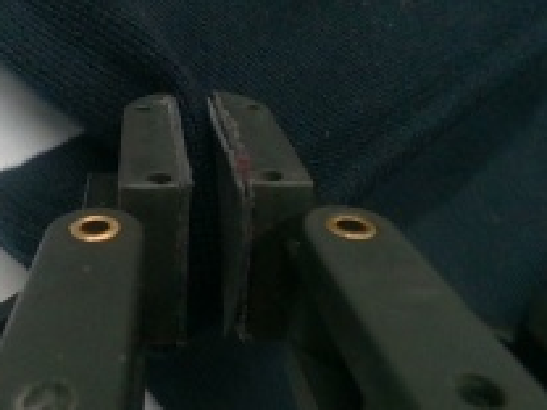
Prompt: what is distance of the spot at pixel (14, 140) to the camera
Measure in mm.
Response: Roughly 133 mm

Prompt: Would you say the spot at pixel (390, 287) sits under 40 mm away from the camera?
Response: No

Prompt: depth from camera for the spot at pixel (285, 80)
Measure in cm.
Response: Roughly 16.3 cm

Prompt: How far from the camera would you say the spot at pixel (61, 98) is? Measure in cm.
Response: Roughly 12.2 cm

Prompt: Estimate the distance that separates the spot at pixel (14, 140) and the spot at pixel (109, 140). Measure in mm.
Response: Roughly 28 mm

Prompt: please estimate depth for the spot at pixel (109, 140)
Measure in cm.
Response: Roughly 12.6 cm

